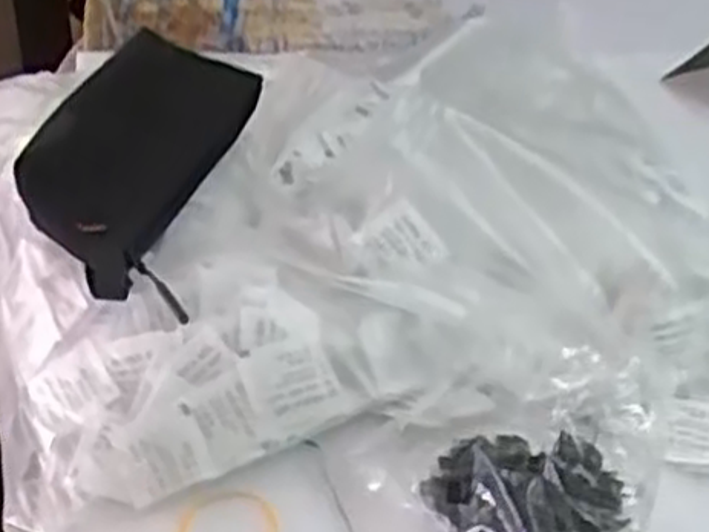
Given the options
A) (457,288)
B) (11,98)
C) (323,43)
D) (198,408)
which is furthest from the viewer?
(323,43)

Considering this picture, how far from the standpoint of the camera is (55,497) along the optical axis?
51.6 centimetres

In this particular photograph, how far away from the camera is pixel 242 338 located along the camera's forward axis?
1.779 ft

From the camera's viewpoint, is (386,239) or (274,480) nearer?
(274,480)

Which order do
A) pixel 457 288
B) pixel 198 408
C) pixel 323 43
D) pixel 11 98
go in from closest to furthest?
1. pixel 198 408
2. pixel 457 288
3. pixel 11 98
4. pixel 323 43

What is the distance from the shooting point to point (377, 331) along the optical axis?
0.570 meters

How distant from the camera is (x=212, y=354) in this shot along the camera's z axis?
0.535m

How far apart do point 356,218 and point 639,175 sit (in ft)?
0.768

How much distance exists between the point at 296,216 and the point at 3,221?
0.169 metres

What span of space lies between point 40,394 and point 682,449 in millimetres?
328

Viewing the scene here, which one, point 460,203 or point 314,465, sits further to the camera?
point 460,203

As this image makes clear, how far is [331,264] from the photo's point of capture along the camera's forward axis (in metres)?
0.577

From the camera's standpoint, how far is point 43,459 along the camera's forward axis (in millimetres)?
527

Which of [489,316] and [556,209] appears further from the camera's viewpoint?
[556,209]

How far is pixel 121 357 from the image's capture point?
0.535 m

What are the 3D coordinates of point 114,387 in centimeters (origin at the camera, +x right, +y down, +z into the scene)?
(-11.7, 5.9, 53.1)

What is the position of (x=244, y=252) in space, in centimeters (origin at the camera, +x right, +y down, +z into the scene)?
(-5.8, -0.7, 58.1)

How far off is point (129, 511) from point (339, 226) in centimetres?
18.9

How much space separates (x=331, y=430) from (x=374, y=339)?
0.169 ft

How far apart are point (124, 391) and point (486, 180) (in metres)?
0.231

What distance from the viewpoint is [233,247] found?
587 millimetres

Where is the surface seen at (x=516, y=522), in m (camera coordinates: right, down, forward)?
(0.074, 0.117, 0.510)

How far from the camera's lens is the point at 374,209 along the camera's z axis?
613mm
